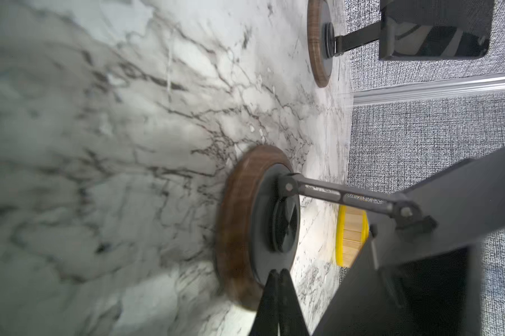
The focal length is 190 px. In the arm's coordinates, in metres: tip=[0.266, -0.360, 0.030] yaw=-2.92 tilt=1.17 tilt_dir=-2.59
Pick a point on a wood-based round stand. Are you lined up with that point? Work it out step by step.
Wood-based round stand: at (257, 237)
Spot straight below the gripper: (265, 274)
Gap right in the picture ≈ -0.004 m
Gap up in the picture ≈ 0.020 m
Picture right, in the arm's axes = (cos(yaw), sin(yaw)) = (cos(-2.92), sin(-2.92)) = (-0.976, -0.220)
Picture up, in the arm's axes = (-sin(yaw), cos(yaw)) = (0.220, -0.976)
Move = gap right × picture right + gap up × picture up = -0.004 × (-0.976, -0.220) + 0.020 × (0.220, -0.976) = (0.008, -0.019) m
New position = tip + move = (0.266, -0.360) + (0.008, -0.019) = (0.274, -0.379) m
Length of the move = √(0.008² + (-0.019)²) = 0.021 m
Lined up (within 0.02 m)? 0.021 ≥ 0.02, so no
